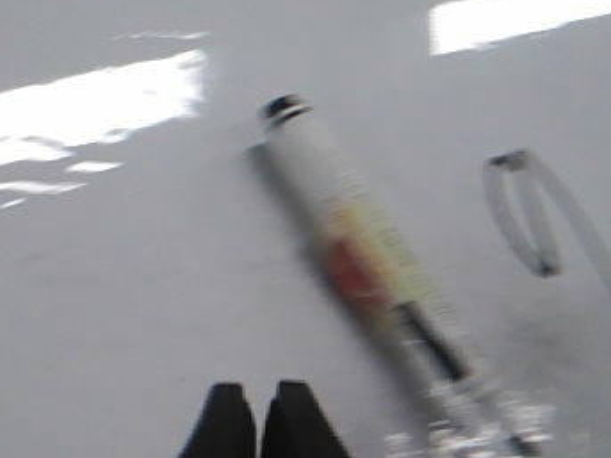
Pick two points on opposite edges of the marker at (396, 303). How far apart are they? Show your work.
Physical size ≈ 13.3 cm
Edges: (263, 110), (482, 428)
Size in pixels = sqrt((482 - 263)^2 + (428 - 110)^2) = 386 px
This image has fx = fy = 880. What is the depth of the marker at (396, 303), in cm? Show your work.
Depth = focal length * physical size / size in pixels = 880 * 13.3 / 386 = 30.3 cm
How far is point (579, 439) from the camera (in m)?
0.316
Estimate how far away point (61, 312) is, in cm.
25.6
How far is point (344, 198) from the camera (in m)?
0.295
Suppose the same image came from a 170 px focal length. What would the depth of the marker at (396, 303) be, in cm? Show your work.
Depth = focal length * physical size / size in pixels = 170 * 13.3 / 386 = 5.9 cm
